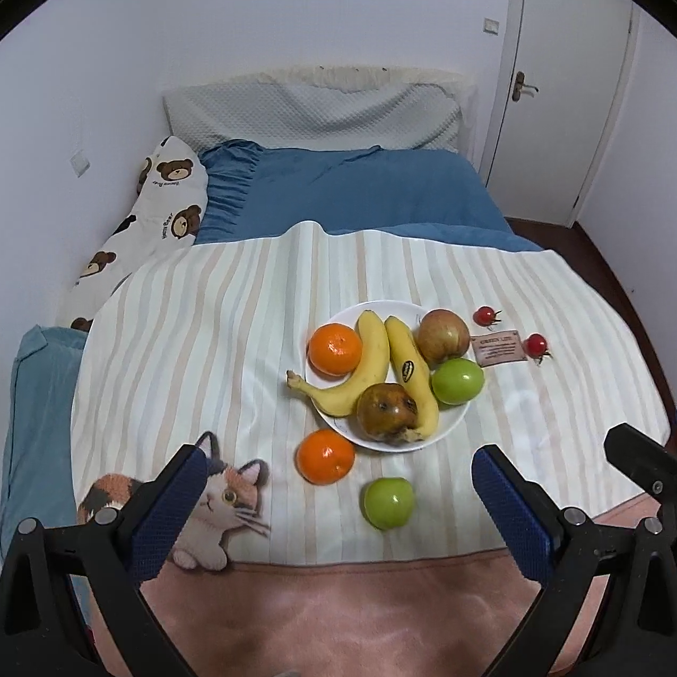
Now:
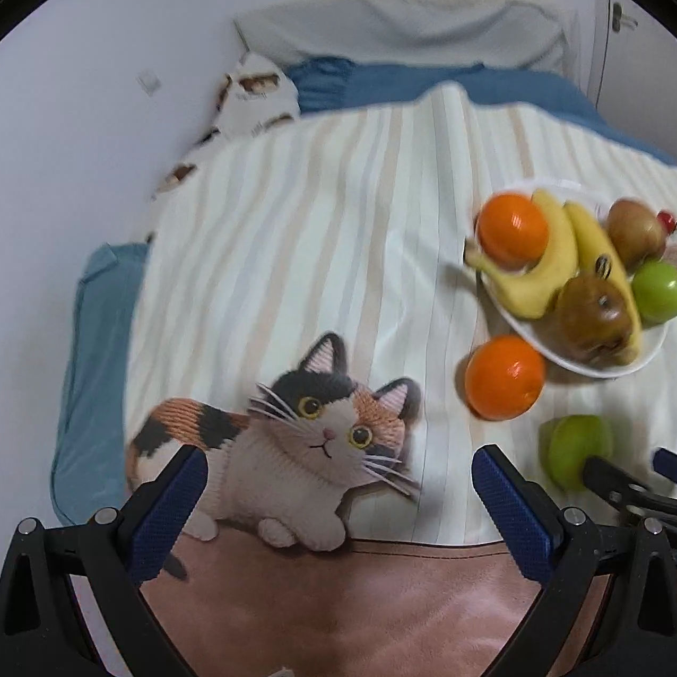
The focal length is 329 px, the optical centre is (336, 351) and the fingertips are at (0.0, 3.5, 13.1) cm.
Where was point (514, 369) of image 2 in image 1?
[325, 452]
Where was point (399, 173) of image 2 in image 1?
[258, 310]
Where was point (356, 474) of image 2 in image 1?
[229, 521]
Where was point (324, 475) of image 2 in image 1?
[210, 521]
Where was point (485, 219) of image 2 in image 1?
[312, 347]
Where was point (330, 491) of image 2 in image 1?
[214, 531]
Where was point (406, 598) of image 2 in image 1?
[276, 603]
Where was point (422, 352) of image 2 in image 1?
[268, 442]
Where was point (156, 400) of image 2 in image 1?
[97, 475]
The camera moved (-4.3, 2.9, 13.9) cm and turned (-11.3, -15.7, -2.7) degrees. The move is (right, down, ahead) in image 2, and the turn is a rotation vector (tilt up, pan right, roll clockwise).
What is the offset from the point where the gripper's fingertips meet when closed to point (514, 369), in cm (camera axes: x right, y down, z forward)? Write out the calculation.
In image 1: (325, 452)
Lens distortion: too large to triangulate
Estimated depth ≈ 19.8 cm
Right of the camera ≈ 11.9 cm
Down from the camera ≈ 1.2 cm
Offset = (right, down, depth) - fingertips = (11.9, 1.2, 19.8) - (0.0, 3.5, 13.1) = (11.9, -2.3, 6.7) cm
Would closing now pinch that exact spot? no
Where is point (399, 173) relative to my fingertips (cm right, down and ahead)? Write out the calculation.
In image 1: (258, 310)
Lens distortion: too large to triangulate
Estimated depth ≈ 28.7 cm
Right of the camera ≈ 6.3 cm
Down from the camera ≈ -17.6 cm
Offset = (right, down, depth) - fingertips = (6.3, -17.6, 28.7) - (0.0, 3.5, 13.1) = (6.3, -21.1, 15.6) cm
Would closing now pinch that exact spot? no
